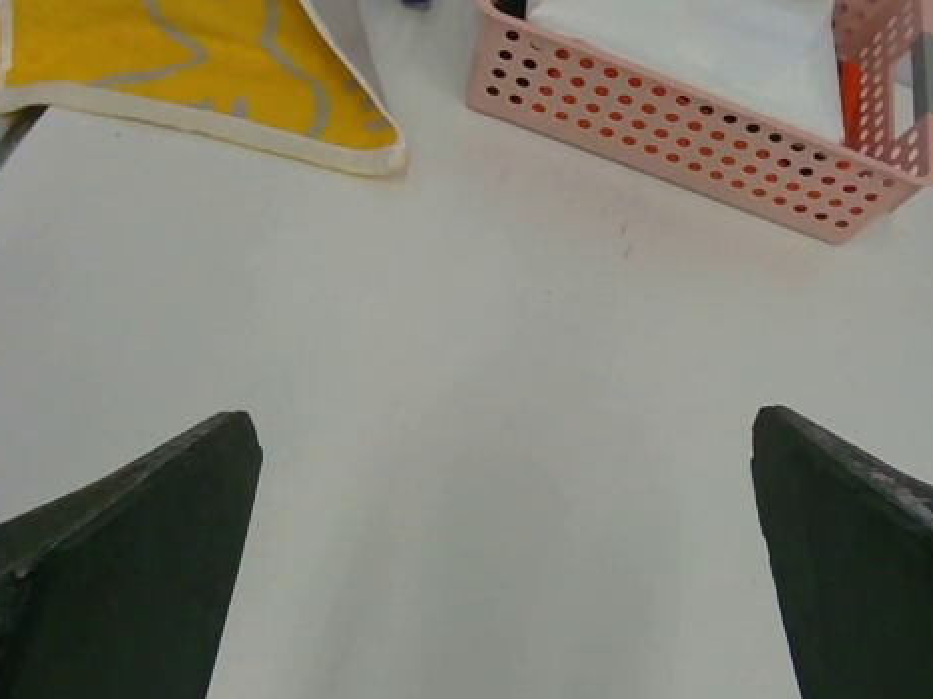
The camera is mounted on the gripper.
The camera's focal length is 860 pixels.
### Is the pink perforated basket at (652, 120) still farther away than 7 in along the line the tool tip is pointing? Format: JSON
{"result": true}

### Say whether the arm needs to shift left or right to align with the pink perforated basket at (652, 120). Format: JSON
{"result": "right"}

